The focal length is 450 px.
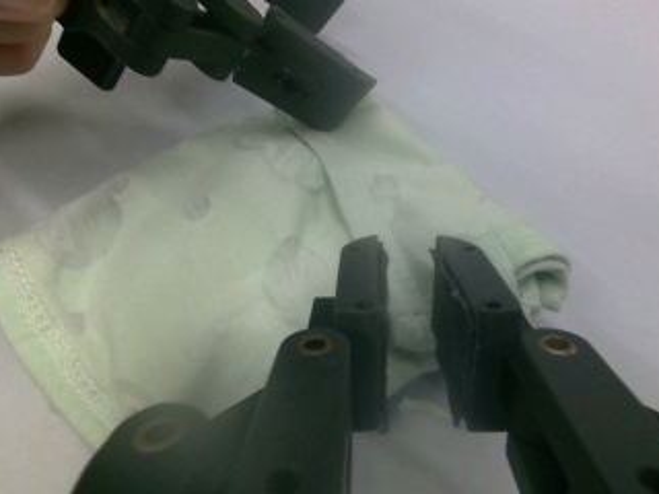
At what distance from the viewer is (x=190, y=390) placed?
3.64 inches

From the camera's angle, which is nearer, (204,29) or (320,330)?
(320,330)

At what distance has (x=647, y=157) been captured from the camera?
0.155 metres

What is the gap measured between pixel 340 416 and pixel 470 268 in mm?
42

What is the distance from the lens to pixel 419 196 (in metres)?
0.119

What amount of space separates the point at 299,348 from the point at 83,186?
0.137 meters

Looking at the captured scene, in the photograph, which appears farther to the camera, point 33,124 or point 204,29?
point 33,124

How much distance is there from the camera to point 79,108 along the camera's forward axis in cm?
19.1

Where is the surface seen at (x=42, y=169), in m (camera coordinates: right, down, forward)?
(-0.106, -0.029, 0.175)

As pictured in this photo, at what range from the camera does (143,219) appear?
0.118 meters

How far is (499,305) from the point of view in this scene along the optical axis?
73 millimetres

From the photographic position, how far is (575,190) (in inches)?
5.88

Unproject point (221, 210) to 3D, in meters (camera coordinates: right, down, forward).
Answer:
(-0.027, -0.009, 0.117)

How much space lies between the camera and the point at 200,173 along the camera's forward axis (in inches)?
5.14

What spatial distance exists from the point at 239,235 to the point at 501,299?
6.3cm

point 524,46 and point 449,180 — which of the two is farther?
point 524,46
